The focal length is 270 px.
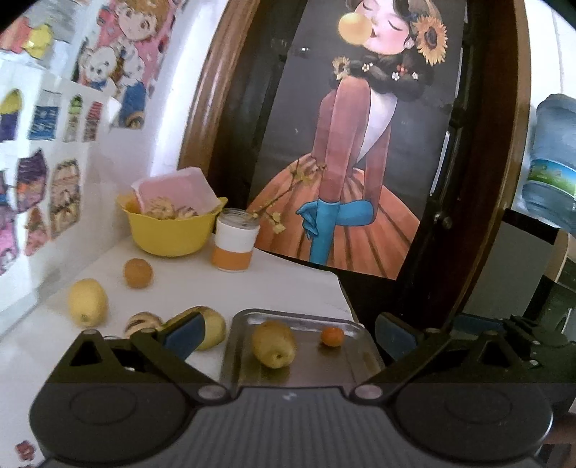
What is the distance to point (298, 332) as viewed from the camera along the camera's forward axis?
0.38 m

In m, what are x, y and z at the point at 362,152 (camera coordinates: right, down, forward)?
(0.229, -0.305, 0.777)

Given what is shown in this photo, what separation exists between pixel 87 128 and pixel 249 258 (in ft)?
1.23

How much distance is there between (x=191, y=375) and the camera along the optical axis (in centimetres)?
6.4

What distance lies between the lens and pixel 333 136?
756 mm

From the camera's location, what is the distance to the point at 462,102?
2.356 ft

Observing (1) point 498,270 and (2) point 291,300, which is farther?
(1) point 498,270

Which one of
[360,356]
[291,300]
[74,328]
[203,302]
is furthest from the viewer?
[291,300]

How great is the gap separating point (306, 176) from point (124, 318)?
651 millimetres

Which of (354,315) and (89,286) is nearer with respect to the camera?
(89,286)

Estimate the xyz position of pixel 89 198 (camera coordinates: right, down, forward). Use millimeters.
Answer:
(-318, -81, 330)

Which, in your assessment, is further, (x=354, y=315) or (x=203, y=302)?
(x=354, y=315)

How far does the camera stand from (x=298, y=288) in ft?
1.69

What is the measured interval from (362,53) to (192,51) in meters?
0.53

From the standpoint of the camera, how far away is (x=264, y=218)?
84.0 centimetres

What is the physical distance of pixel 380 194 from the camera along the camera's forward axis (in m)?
0.83

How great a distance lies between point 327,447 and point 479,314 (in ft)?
2.77

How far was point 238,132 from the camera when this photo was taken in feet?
2.43

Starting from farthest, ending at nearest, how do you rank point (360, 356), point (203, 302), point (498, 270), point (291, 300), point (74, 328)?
point (498, 270) → point (291, 300) → point (203, 302) → point (360, 356) → point (74, 328)

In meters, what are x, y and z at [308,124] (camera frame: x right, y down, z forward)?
(0.057, -0.377, 0.740)

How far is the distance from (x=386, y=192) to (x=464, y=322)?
69.1 centimetres

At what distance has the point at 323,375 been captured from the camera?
0.30 metres

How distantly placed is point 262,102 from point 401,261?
2.362 ft
